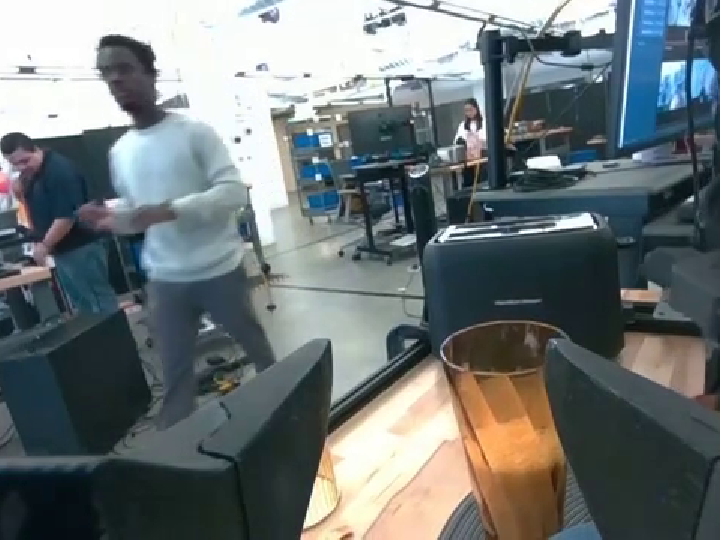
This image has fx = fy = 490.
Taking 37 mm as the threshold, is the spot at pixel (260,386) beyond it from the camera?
yes
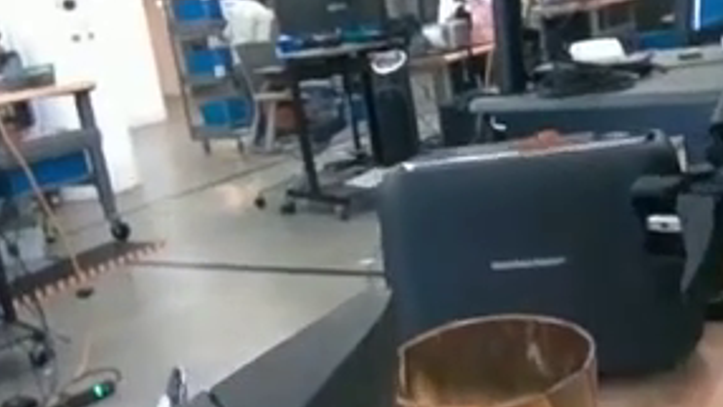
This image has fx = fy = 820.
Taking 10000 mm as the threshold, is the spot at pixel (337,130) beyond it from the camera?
no
